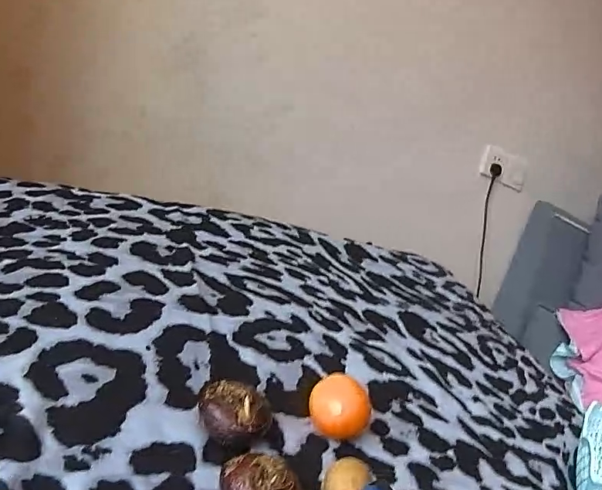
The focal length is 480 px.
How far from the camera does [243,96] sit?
1.12 m

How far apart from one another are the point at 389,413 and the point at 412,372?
0.07 meters

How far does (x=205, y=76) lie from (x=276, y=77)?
0.557 ft

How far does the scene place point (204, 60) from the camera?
3.520 feet

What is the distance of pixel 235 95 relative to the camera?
1.12 m

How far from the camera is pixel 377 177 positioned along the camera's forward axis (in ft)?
4.16

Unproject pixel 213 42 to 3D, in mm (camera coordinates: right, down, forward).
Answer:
(-178, -491, 1062)

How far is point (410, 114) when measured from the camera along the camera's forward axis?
4.057ft

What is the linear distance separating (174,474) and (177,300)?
159mm

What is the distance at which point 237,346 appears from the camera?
1.023ft

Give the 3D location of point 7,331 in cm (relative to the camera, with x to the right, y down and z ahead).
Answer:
(-17.4, 4.7, 24.2)

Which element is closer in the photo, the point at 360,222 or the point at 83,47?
the point at 83,47

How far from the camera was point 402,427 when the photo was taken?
0.999ft

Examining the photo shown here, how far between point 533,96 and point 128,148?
1.18 metres

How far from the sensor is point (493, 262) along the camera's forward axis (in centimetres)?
144.1

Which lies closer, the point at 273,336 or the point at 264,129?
the point at 273,336

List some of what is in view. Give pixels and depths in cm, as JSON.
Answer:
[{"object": "orange", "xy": [338, 405], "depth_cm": 26.7}]
